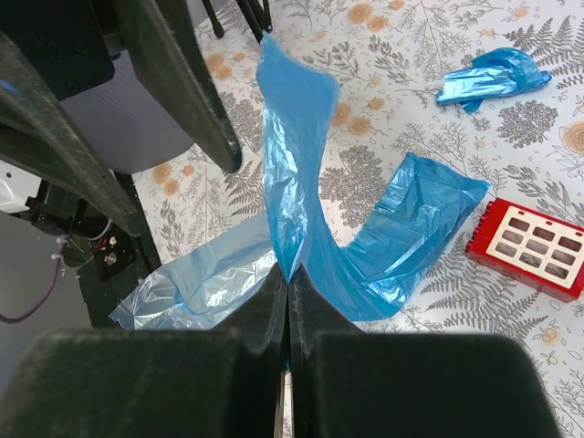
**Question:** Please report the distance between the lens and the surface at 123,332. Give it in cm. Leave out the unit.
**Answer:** 3.4

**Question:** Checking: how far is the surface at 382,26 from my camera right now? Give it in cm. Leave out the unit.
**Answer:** 52.7

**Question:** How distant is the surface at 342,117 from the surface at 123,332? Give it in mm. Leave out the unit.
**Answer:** 500

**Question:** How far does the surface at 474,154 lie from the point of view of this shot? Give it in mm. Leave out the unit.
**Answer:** 417

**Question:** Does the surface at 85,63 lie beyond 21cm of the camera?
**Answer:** No.

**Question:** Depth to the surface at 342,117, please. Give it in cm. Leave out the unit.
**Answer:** 50.1

